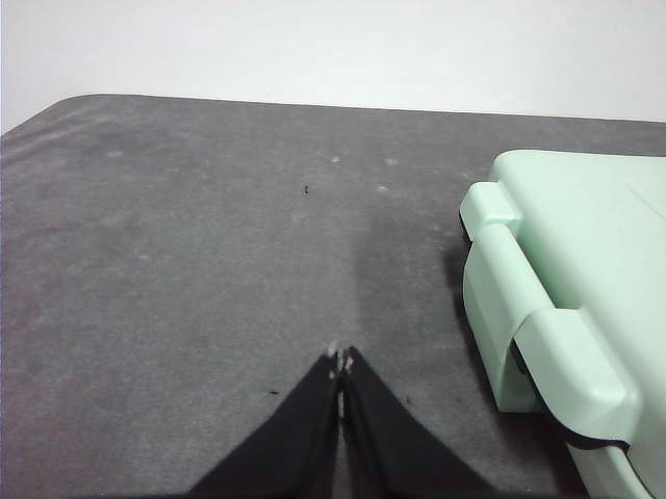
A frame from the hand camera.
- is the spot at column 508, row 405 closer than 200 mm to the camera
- no
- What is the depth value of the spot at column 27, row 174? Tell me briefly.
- Somewhere near 454 mm.
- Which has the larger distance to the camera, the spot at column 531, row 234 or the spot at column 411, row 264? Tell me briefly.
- The spot at column 411, row 264 lies farther out.
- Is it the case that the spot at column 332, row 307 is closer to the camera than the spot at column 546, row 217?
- no
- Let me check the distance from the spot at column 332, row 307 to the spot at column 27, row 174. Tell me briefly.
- It's about 344 mm.
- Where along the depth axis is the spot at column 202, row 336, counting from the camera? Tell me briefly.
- Approximately 286 mm.
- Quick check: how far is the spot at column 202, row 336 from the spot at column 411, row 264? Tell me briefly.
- I get 161 mm.
